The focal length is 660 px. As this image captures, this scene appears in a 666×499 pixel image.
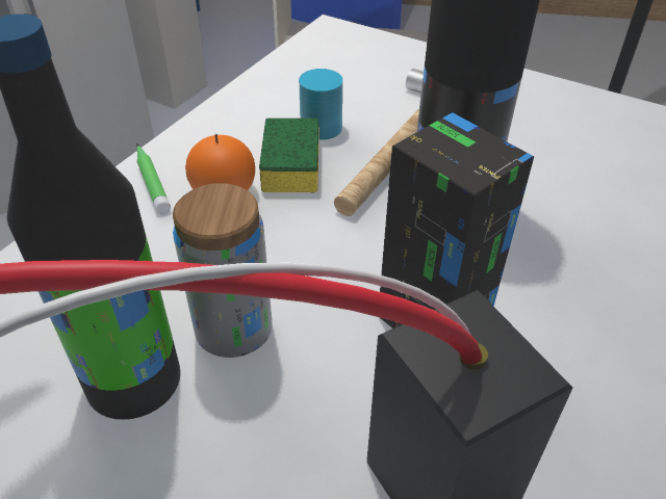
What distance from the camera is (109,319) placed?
16.99 inches

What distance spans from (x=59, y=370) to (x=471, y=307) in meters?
0.348

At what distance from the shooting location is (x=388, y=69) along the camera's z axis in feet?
2.960

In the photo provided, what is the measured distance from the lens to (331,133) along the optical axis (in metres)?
0.778

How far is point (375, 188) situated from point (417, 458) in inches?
14.23

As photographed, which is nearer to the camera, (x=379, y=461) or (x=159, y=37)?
(x=379, y=461)

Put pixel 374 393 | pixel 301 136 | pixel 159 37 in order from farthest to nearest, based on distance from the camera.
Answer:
pixel 159 37, pixel 301 136, pixel 374 393

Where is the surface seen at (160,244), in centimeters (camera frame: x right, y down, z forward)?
(-17.0, -0.5, 65.0)

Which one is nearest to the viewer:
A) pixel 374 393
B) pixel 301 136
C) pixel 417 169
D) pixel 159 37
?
pixel 374 393

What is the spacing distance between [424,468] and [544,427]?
0.073m

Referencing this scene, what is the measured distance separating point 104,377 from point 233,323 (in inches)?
4.03

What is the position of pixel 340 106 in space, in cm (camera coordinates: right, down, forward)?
(0.9, -16.6, 76.6)

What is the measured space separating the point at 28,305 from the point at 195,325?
0.171m

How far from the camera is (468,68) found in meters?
0.551

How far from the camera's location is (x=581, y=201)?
0.703m

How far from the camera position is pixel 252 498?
1.529 ft

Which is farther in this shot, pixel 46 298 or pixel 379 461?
pixel 379 461

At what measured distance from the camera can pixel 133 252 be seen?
1.370 feet

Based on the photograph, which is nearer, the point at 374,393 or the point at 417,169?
the point at 374,393

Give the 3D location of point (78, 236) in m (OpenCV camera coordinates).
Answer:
(-0.147, -0.008, 0.381)

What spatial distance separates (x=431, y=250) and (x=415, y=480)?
162mm

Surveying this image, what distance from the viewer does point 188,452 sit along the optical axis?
0.491 m

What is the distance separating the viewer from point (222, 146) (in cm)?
65.8
